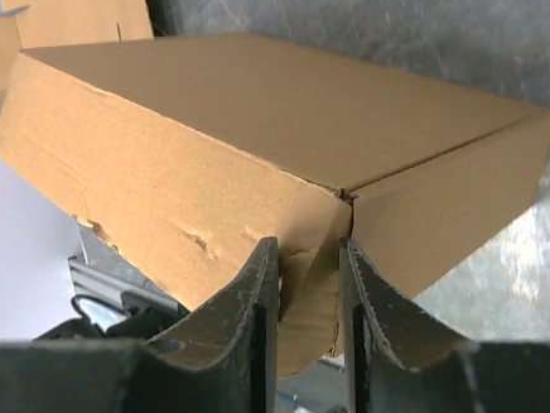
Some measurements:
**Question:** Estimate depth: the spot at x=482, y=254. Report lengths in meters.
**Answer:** 0.311 meters.

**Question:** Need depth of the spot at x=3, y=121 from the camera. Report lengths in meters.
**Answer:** I'd estimate 0.297 meters.

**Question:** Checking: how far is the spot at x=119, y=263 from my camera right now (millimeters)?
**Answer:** 749 millimeters, roughly.

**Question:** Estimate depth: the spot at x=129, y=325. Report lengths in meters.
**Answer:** 0.661 meters or so.

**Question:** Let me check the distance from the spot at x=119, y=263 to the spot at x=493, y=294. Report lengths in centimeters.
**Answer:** Around 57.3 centimeters, point to point.

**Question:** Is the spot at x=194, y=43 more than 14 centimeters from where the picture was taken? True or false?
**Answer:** true

